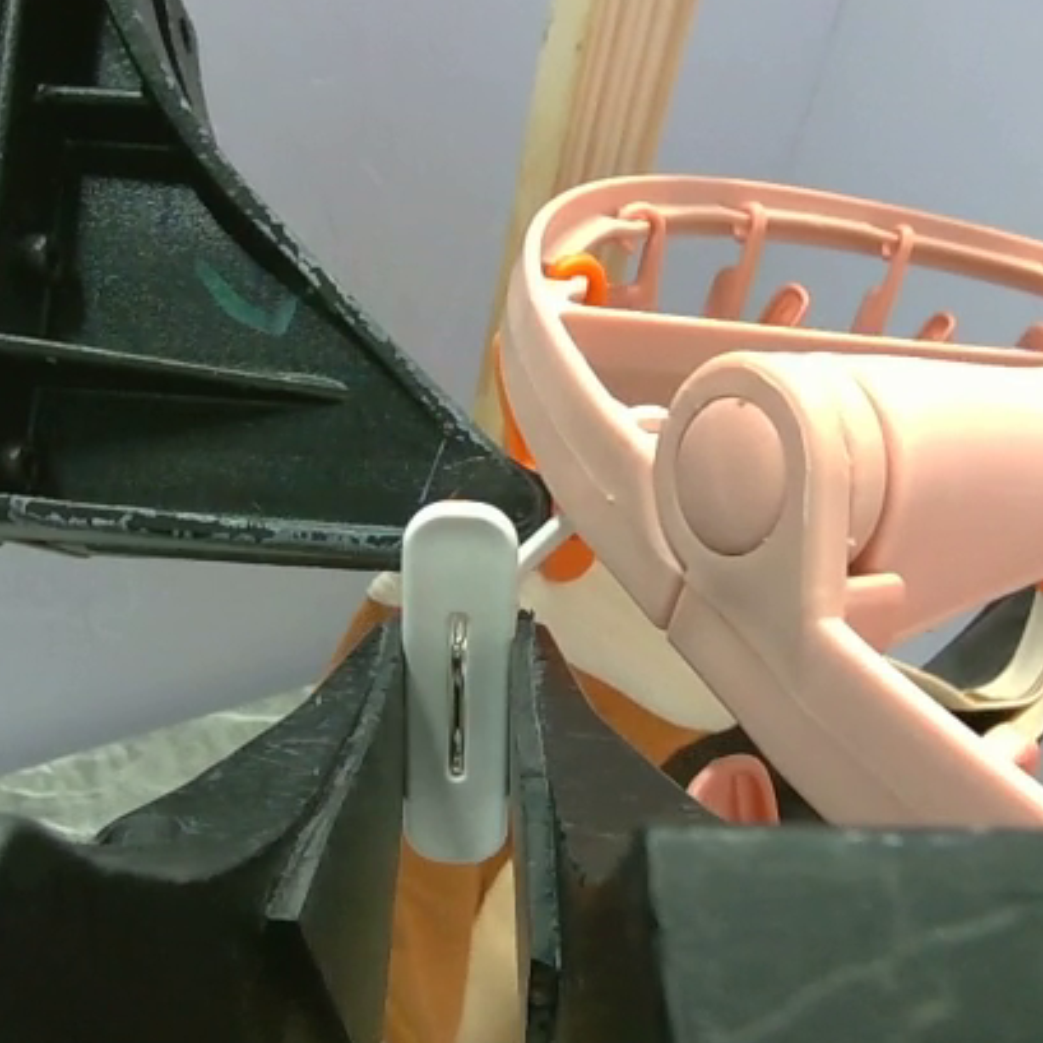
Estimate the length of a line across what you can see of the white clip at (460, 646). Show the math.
True size ≈ 5.0 cm
Endpoints: (460, 501), (460, 863)
Size in the image = 863 − 501 = 362 px
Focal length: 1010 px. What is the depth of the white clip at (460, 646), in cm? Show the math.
Distance = focal length × true size ÷ size in the image = 1010 × 5.0 ÷ 362 = 14.0 cm
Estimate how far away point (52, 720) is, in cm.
57.4
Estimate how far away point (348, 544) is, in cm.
14.2
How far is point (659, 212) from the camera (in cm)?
25.6
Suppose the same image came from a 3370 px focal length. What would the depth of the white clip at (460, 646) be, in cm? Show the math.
Distance = focal length × true size ÷ size in the image = 3370 × 5.0 ÷ 362 = 46.5 cm
